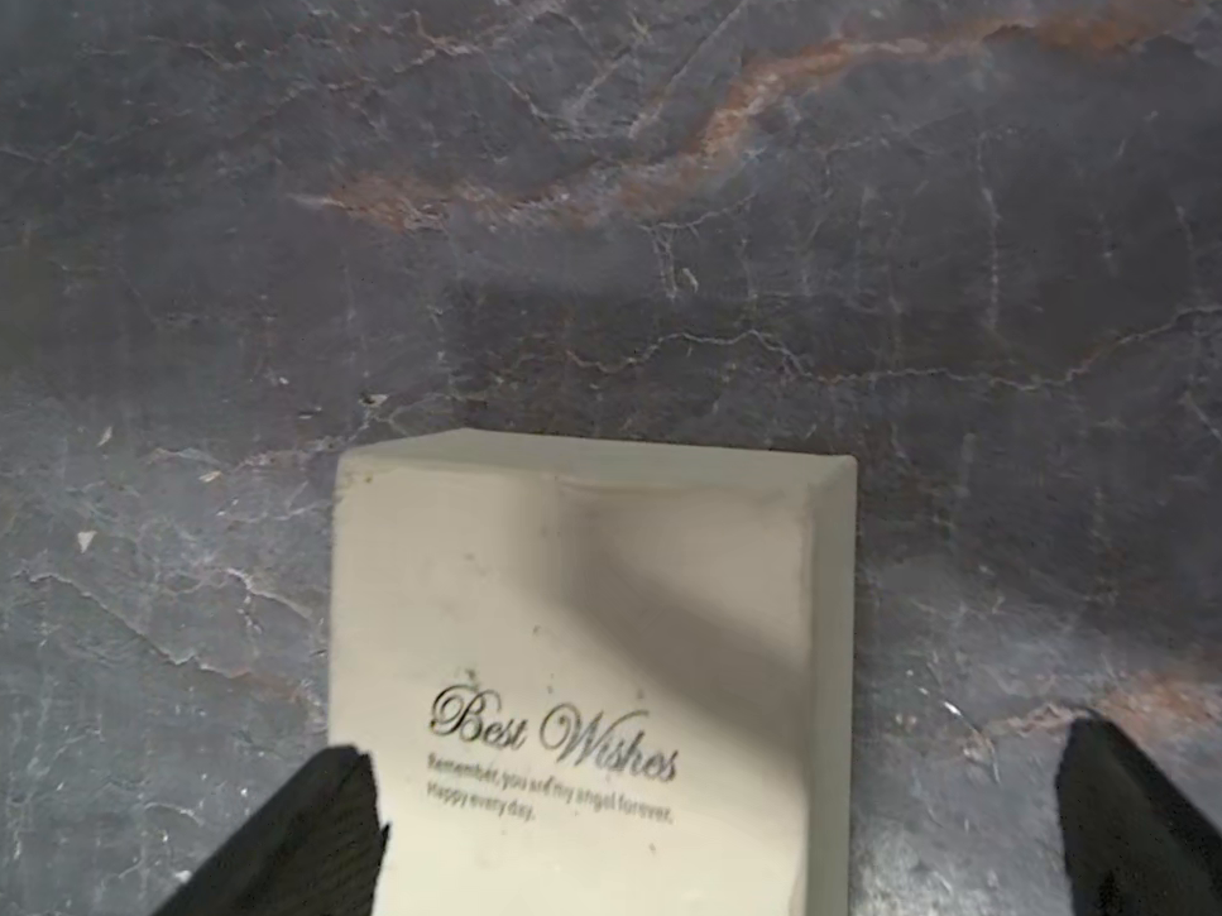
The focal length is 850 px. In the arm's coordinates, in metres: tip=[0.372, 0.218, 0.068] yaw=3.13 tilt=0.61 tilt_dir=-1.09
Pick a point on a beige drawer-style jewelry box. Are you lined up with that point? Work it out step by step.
Beige drawer-style jewelry box: at (584, 713)
Spot straight below the gripper: (756, 744)
Gap right in the image ≈ -0.026 m
Gap up in the image ≈ 0.001 m
Image right, in the arm's axes = (cos(yaw), sin(yaw)) = (cos(3.13), sin(3.13)) = (-1.000, 0.012)
Image up, in the arm's axes = (-sin(yaw), cos(yaw)) = (-0.012, -1.000)
Move = gap right × image right + gap up × image up = -0.026 × (-1.000, 0.012) + 0.001 × (-0.012, -1.000) = (0.026, -0.001) m
New position = tip + move = (0.372, 0.218) + (0.026, -0.001) = (0.398, 0.217) m
Length of the move = √(0.026² + (-0.001)²) = 0.026 m
Lined up (within 0.02 m)? 0.026 ≥ 0.02, so no
